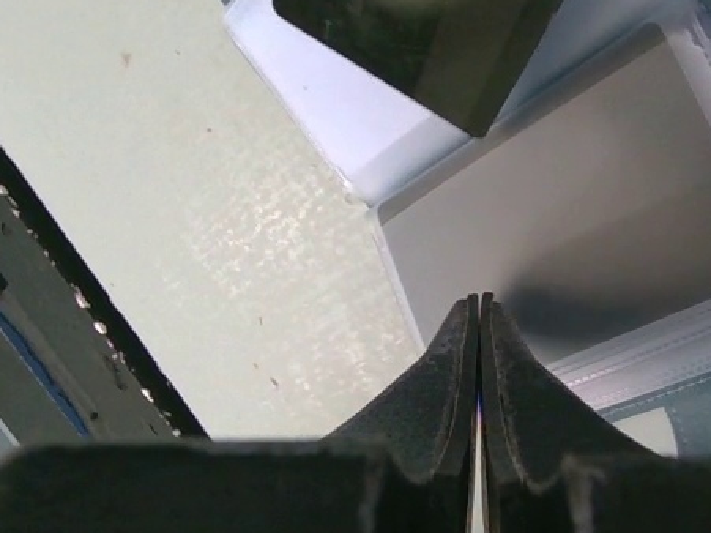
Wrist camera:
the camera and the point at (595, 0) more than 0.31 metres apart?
No.

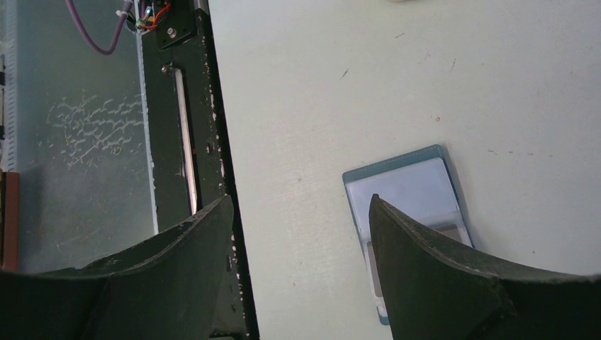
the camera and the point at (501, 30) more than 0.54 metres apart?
No.

